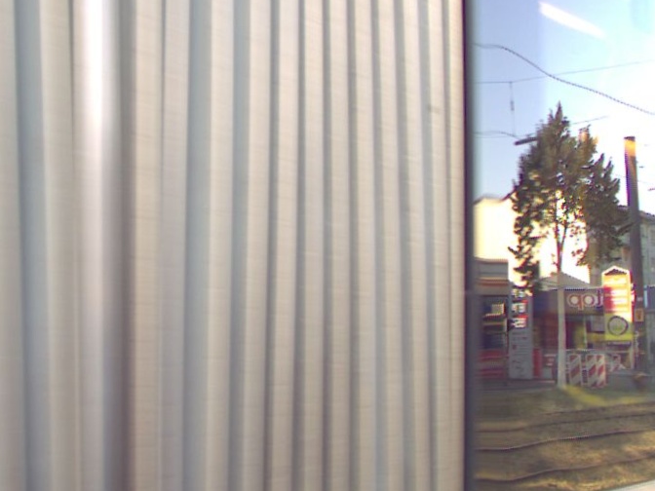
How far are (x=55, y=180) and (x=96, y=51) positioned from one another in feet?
0.59

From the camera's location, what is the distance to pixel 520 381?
288cm

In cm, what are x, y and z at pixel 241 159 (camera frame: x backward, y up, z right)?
(-156, 13, -14)

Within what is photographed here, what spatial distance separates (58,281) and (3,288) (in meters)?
0.07

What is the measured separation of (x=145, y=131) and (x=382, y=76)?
1.64ft

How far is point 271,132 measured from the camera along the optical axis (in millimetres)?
1517

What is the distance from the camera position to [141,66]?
1399 mm

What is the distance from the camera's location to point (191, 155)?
145 cm

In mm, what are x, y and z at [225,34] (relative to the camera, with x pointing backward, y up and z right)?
(-1532, 315, -159)

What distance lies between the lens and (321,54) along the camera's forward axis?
165 centimetres

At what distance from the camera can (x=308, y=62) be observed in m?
1.67

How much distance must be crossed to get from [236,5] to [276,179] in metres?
0.27

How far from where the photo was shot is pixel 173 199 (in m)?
1.39

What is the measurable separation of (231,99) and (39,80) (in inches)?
13.7

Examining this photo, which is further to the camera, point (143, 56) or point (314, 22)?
point (314, 22)

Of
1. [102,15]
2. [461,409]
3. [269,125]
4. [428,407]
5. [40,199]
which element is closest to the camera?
[40,199]

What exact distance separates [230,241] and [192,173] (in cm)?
11

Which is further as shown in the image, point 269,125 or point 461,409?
point 461,409

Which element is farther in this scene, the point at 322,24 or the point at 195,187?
the point at 322,24

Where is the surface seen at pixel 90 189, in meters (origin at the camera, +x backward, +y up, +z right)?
(-1.19, 0.07, -0.29)

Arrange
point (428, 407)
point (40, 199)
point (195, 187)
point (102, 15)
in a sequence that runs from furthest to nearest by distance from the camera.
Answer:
1. point (428, 407)
2. point (195, 187)
3. point (102, 15)
4. point (40, 199)

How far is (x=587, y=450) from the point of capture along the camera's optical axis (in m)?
5.73

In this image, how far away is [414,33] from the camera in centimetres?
183
